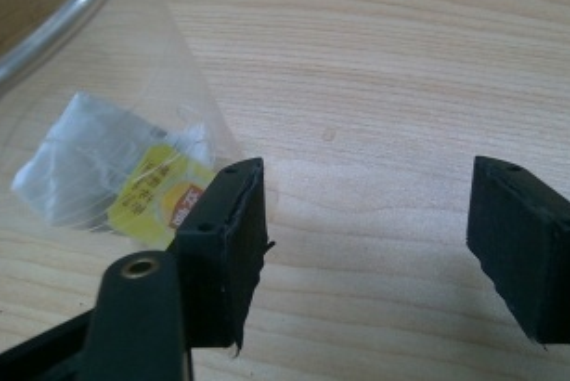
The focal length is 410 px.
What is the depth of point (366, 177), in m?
0.139
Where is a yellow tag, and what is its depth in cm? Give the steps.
Location: (168, 181)
Endpoints: (132, 236), (184, 156)
Size in the image = sqrt((184 - 132)^2 + (236 - 156)^2) = 95 px
Real size ≈ 2.7 cm
Distance from the camera = focal length * real size / size in the image = 410 * 2.7 / 95 = 11.7 cm
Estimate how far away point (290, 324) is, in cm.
11.9
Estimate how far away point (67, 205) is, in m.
0.105
